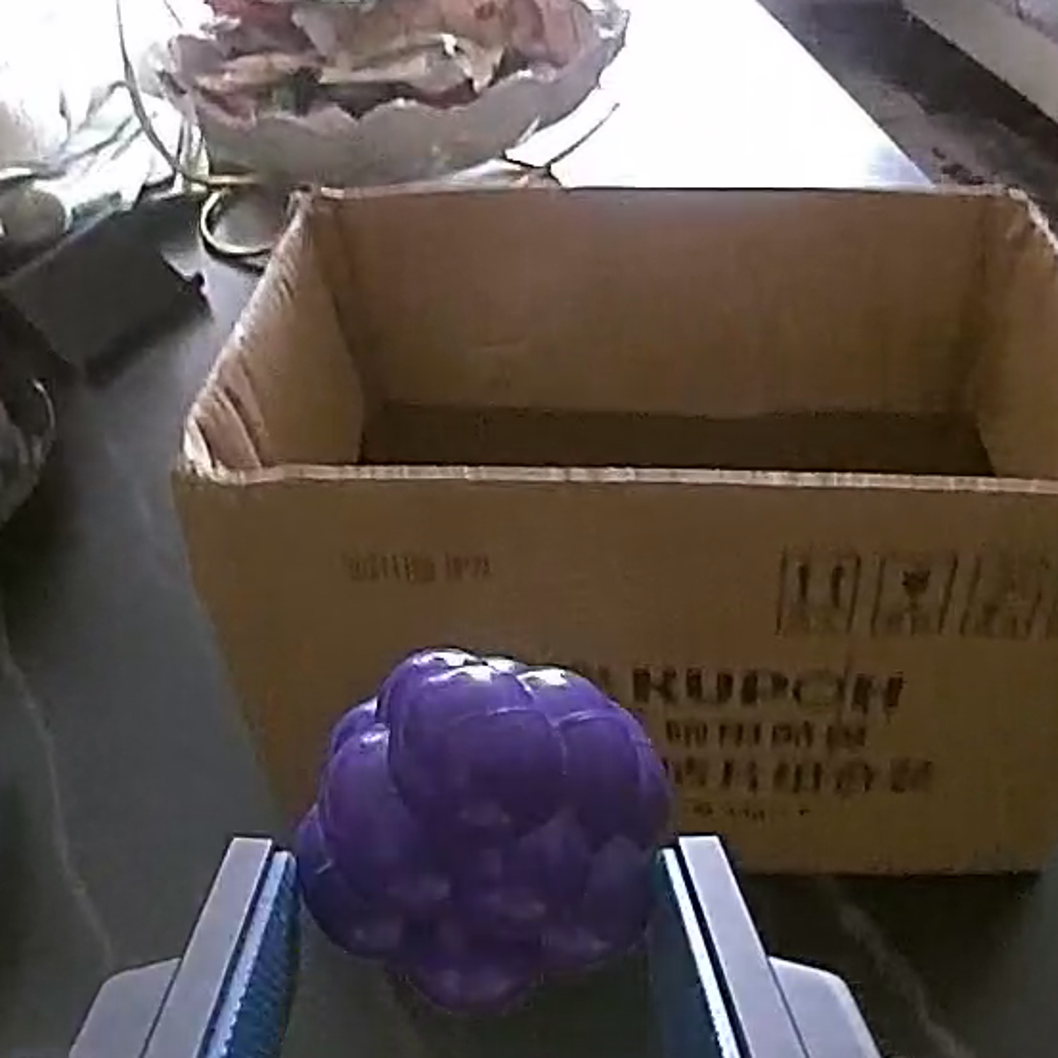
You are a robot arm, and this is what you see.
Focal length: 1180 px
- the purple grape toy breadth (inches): 1.4
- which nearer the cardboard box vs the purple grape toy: purple grape toy
